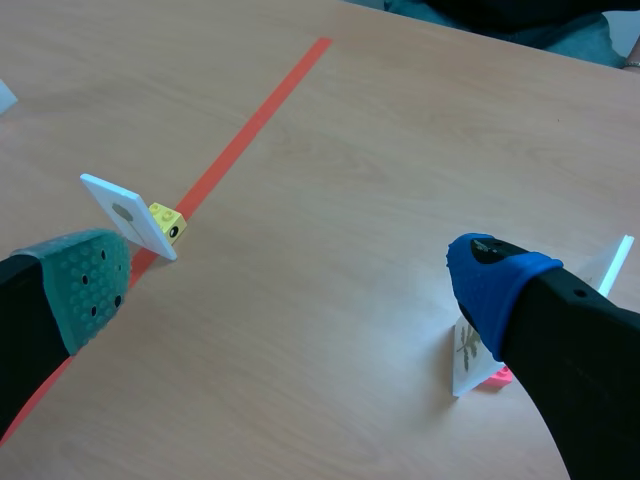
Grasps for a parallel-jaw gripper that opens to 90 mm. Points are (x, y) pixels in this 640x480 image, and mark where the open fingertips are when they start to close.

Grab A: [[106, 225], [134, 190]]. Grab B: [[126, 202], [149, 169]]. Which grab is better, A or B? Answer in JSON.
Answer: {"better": "A", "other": "finger_hits_object"}

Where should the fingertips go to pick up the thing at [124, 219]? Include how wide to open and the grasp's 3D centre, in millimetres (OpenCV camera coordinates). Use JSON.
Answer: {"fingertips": [[86, 203], [165, 216]], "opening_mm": 70, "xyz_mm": [-162, -23, 314]}

